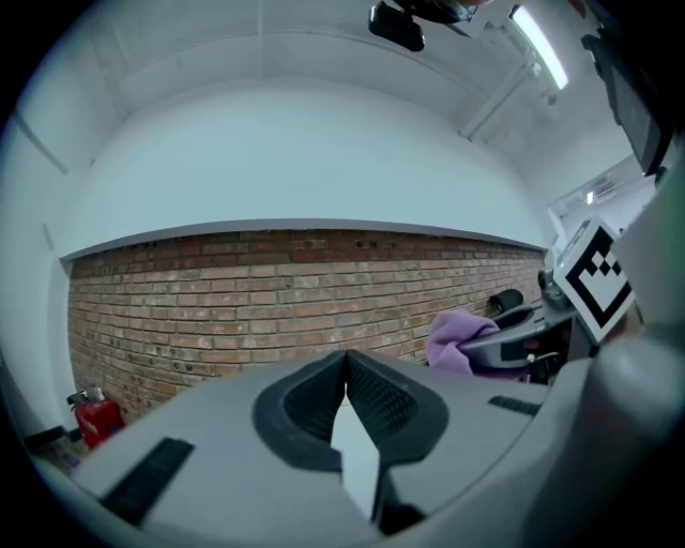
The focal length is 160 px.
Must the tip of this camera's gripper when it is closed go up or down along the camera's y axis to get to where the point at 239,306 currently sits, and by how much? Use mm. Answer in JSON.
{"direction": "down", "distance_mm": 91}

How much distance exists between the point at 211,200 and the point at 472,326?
862 mm

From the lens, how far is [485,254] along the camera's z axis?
1.016m

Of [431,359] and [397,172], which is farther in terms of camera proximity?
[397,172]

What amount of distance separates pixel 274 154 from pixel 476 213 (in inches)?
50.72

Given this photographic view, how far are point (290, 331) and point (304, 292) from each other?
0.564ft

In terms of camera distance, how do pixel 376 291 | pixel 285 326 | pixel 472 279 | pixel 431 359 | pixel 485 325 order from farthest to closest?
1. pixel 472 279
2. pixel 376 291
3. pixel 285 326
4. pixel 431 359
5. pixel 485 325

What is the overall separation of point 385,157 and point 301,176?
50.6 cm

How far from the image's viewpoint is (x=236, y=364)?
539mm

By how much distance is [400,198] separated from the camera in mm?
730

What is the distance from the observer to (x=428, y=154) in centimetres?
91.7

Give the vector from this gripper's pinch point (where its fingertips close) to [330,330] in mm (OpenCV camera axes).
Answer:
(-65, 193, 550)

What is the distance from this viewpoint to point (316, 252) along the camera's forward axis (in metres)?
0.726

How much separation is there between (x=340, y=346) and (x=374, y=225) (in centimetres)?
55.5

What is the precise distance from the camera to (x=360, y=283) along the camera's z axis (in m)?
0.739

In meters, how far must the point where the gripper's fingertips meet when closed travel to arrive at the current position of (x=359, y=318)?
0.611

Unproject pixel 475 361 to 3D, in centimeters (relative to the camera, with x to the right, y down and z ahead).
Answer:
(13.1, 8.8, 12.1)

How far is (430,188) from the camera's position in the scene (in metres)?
0.810

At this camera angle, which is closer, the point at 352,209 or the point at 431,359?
the point at 431,359

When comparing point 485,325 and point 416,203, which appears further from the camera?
point 416,203

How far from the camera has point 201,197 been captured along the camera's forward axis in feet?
1.687

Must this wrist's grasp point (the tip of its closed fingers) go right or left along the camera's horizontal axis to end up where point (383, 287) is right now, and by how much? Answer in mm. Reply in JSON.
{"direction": "right", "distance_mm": 186}

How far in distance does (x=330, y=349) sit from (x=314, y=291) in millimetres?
257

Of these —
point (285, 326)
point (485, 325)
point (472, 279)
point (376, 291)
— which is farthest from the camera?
point (472, 279)

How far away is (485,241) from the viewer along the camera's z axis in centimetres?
104.0

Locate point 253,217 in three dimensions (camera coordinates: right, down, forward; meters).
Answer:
(-0.344, -0.209, 0.549)

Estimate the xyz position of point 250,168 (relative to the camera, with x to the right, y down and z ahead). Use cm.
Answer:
(-41.6, -46.8, 59.1)
